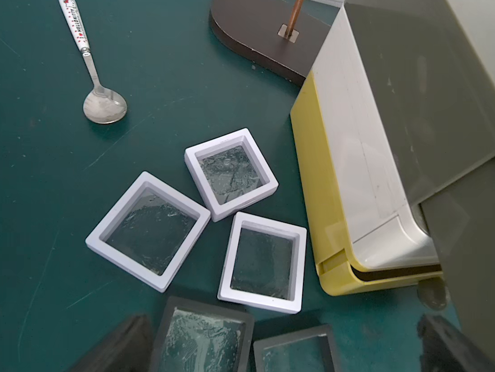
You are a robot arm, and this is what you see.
**Where should a robot be, left or right of the white box at (147, 185), to push it away from the side edge of the picture it's nearest?**
left

**Should the camera pan right to bring the white box at (147, 185) to the centre of the shot?**
no

